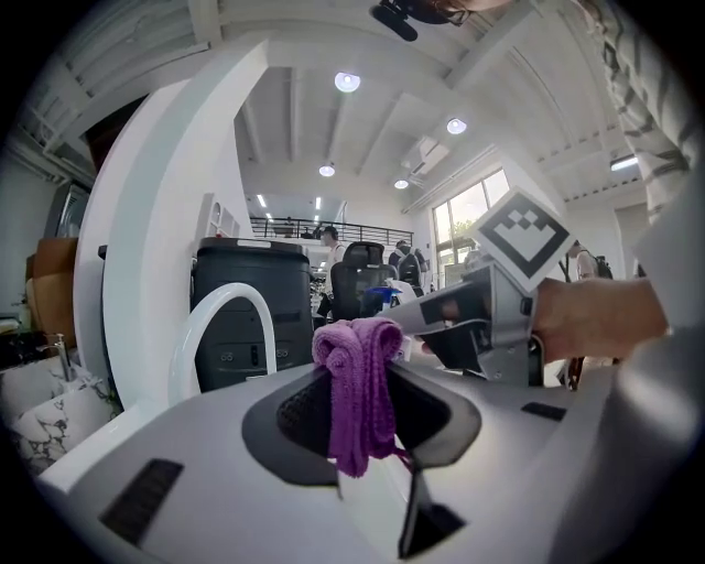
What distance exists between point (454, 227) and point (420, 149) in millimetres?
2903

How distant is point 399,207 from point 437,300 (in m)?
7.474

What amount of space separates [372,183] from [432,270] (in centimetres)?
422.8

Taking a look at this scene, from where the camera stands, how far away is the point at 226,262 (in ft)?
1.893

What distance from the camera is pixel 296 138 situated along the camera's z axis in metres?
4.247

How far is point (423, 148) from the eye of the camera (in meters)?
3.983

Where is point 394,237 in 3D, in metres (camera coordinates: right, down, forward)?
(1.681, -1.856, 6.845)

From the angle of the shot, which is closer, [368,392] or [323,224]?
[368,392]

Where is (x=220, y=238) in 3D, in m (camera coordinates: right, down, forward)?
(-0.509, -0.161, 0.521)

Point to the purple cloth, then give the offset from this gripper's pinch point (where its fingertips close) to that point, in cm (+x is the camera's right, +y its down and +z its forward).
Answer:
[358,387], offset (-0.6, 0.8, -2.3)

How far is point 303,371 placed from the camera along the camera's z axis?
0.087 m

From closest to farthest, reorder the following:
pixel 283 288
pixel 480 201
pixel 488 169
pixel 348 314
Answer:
pixel 283 288, pixel 348 314, pixel 488 169, pixel 480 201

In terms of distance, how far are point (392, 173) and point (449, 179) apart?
7.195 feet

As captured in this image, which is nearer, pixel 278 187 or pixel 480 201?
pixel 480 201

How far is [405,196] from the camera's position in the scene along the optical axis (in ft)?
21.754

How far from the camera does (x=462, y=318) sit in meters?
0.118

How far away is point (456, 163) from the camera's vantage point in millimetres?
4009

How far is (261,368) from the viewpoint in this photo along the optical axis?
0.607m
